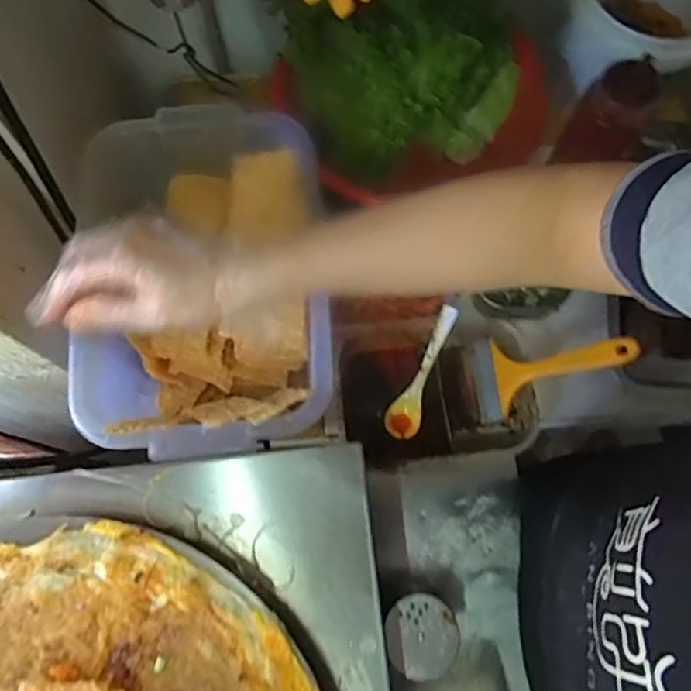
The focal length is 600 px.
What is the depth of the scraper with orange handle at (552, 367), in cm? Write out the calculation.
Edge pixels: (474, 362), (637, 358)
Actual size ≈ 16.2 cm
Size in pixels = √((637 - 474)² + (362 - 358)²) = 163 px
Distance from the camera = focal length · actual size / size in pixels = 600 · 16.2 / 163 = 59.6 cm
